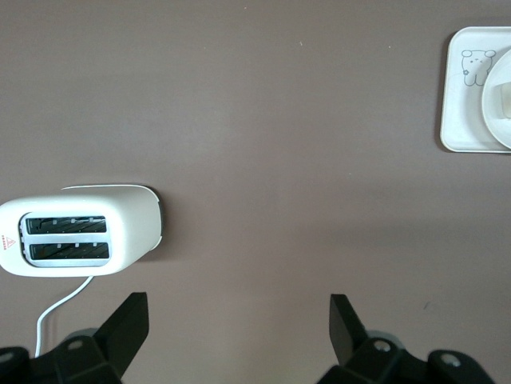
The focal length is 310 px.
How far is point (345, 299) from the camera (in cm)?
14.5
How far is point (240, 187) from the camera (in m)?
0.613
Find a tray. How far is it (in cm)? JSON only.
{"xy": [463, 105], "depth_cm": 57.2}
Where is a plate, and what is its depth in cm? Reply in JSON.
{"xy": [497, 124], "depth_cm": 57.4}
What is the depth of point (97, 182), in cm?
62.2
